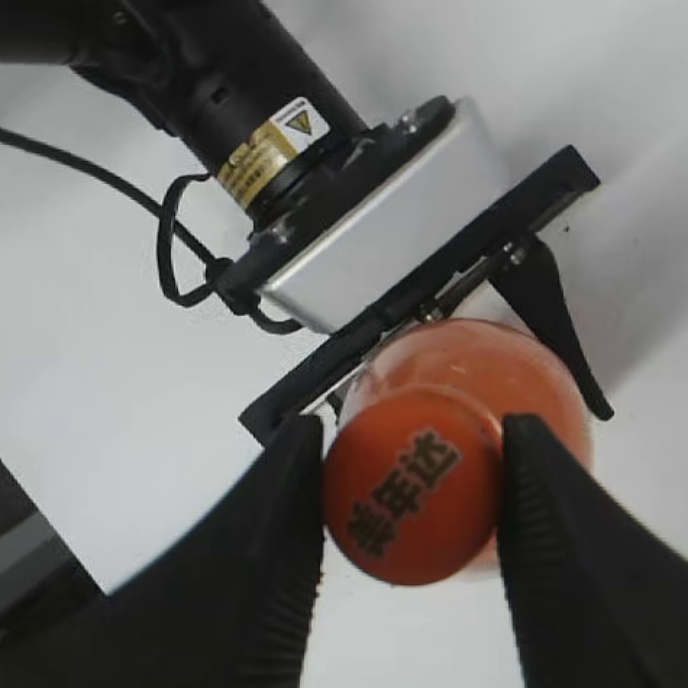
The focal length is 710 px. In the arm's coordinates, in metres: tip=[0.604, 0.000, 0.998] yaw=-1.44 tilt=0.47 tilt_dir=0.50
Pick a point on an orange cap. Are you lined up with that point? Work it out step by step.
Orange cap: at (413, 467)
Spot straight below the gripper: (414, 472)
Error right in the picture ≈ 0.001 m
Error up in the picture ≈ 0.003 m
Picture right, in the arm's axes = (cos(yaw), sin(yaw)) = (cos(-1.44), sin(-1.44)) = (0.130, -0.991)
Picture up, in the arm's axes = (-sin(yaw), cos(yaw)) = (0.991, 0.130)
Move = error right × picture right + error up × picture up = 0.001 × (0.130, -0.991) + 0.003 × (0.991, 0.130) = (0.003, -0.001) m
Target = tip + move = (0.604, 0.000) + (0.003, -0.001) = (0.607, -0.001) m
Length of the move = √(0.003² + (-0.001)²) = 0.003 m
Lined up (within 0.02 m)? 0.003 < 0.02, so yes
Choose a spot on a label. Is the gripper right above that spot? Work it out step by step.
Label: at (297, 126)
Spot straight below the gripper: (414, 472)
Error right in the picture ≈ -0.075 m
Error up in the picture ≈ 0.108 m
Picture right, in the arm's axes = (cos(yaw), sin(yaw)) = (cos(-1.44), sin(-1.44)) = (0.130, -0.991)
Picture up, in the arm's axes = (-sin(yaw), cos(yaw)) = (0.991, 0.130)
Move = error right × picture right + error up × picture up = -0.075 × (0.130, -0.991) + 0.108 × (0.991, 0.130) = (0.097, 0.088) m
Target = tip + move = (0.604, 0.000) + (0.097, 0.088) = (0.701, 0.088) m
Length of the move = √(0.097² + 0.088²) = 0.131 m
Lined up (within 0.02 m)? 0.131 ≥ 0.02, so no
